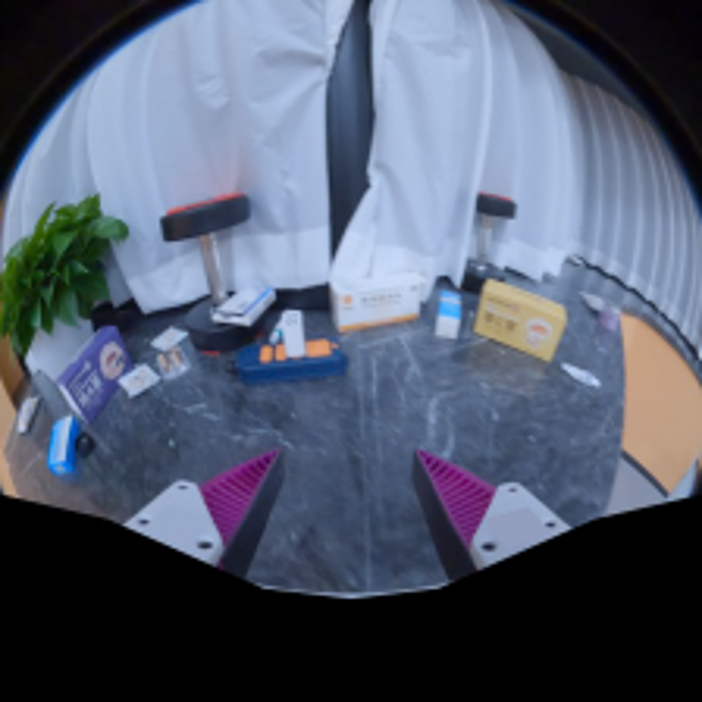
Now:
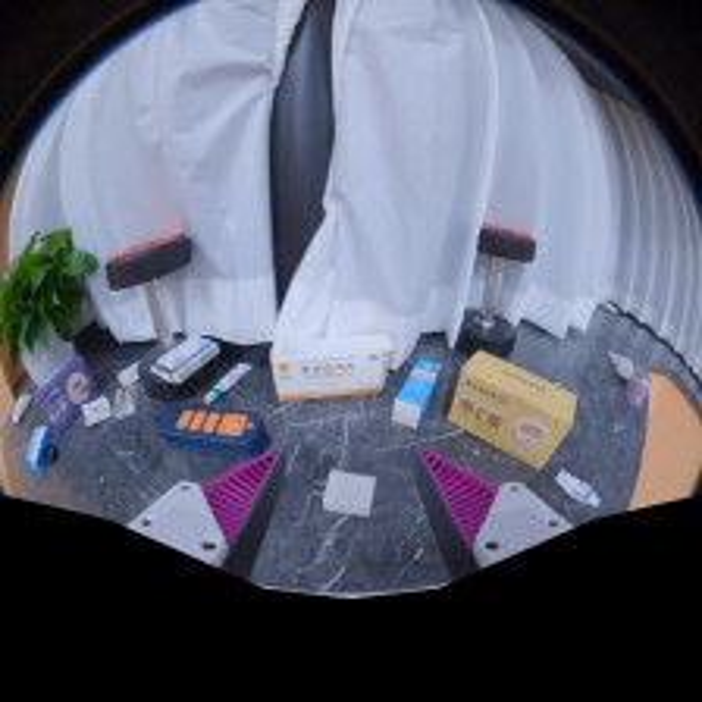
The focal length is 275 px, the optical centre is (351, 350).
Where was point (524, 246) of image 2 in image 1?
[510, 206]
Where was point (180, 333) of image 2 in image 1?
[229, 288]
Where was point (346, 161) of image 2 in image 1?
[388, 141]
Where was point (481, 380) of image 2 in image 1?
[498, 295]
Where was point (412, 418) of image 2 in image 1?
[450, 330]
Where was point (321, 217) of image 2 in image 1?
[366, 182]
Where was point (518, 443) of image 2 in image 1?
[530, 340]
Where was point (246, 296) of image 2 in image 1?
[306, 244]
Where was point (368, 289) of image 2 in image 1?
[404, 237]
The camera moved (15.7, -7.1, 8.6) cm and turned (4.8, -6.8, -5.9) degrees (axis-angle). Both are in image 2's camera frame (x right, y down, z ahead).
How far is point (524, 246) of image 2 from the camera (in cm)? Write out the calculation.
Same point in image 1: (510, 206)
Lens distortion: too large to triangulate
Depth: about 40.2 cm
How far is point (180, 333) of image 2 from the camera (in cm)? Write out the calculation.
Same point in image 1: (229, 288)
Lens distortion: too large to triangulate
Depth: about 48.2 cm
